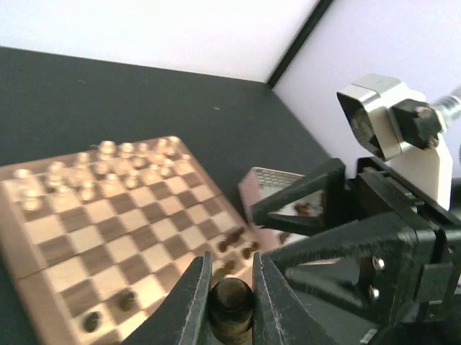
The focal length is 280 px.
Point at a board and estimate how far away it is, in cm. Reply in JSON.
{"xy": [75, 254], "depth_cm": 30.7}
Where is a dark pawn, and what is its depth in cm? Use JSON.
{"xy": [91, 320], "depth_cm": 27.3}
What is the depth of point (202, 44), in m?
0.737
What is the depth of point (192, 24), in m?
0.675
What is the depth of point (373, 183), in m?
0.176
